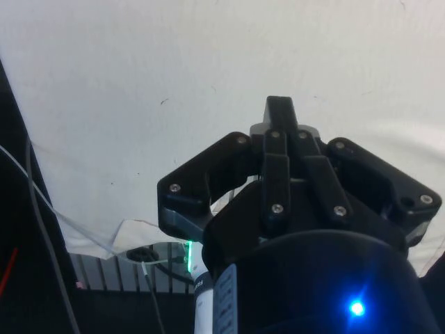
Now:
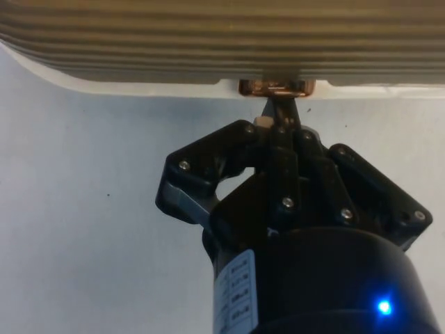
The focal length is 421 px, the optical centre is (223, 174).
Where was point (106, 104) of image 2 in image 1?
out of view
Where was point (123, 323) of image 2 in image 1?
[122, 76]
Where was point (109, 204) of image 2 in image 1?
out of view
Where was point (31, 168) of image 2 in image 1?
out of view
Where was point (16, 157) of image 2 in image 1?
out of view
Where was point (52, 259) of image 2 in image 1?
[57, 10]
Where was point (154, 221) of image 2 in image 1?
out of view
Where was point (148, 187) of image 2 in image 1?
out of view
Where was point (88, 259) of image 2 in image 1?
[90, 12]
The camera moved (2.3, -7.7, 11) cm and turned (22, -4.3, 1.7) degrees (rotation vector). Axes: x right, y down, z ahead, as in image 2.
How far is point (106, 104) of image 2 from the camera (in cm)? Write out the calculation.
Match in image 1: out of view, so can't triangulate
Depth by eye ≈ 40.7 cm
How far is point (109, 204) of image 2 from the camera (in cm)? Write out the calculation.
Match in image 1: out of view, so can't triangulate
Depth by eye ≈ 45.2 cm
